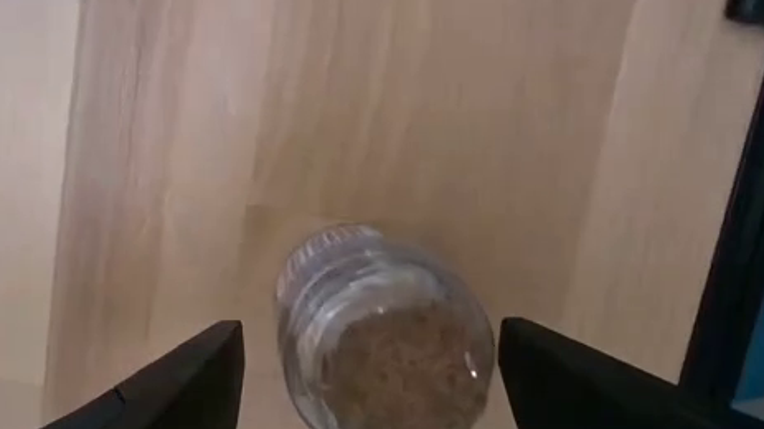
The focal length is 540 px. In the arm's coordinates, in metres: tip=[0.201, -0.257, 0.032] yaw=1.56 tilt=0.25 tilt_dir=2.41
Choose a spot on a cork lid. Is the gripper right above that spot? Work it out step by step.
Cork lid: pixel (391, 360)
Where the gripper would land: (364, 346)
Gap right in the picture ~ -0.001 m
Gap up in the picture ~ 0.005 m, ignoring height (the point only appears below the landing spot because of the viewpoint)
Picture right, in the arm's axes = (cos(yaw), sin(yaw)) = (cos(1.56), sin(1.56)) = (0.011, 1.000)
Picture up, in the arm's axes = (-sin(yaw), cos(yaw)) = (-1.000, 0.011)
Move = gap right * picture right + gap up * picture up = -0.001 * (0.011, 1.000) + 0.005 * (-1.000, 0.011) = (-0.005, -0.001) m
New position = tip + move = (0.201, -0.257) + (-0.005, -0.001) = (0.196, -0.258) m
Distance to move = sqrt((-0.005)**2 + (-0.001)**2) = 0.005 m
Lined up (within 0.02 m)? 0.005 < 0.02, so yes
